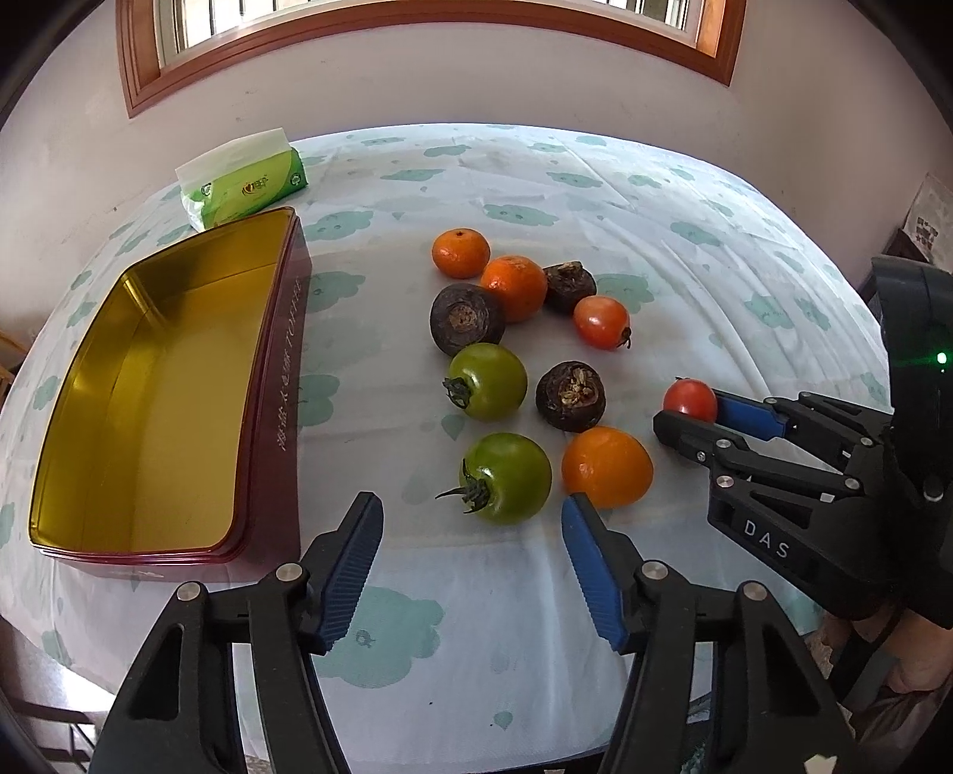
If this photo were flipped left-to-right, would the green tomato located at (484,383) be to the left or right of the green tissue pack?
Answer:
left
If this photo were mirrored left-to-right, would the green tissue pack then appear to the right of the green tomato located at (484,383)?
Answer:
yes
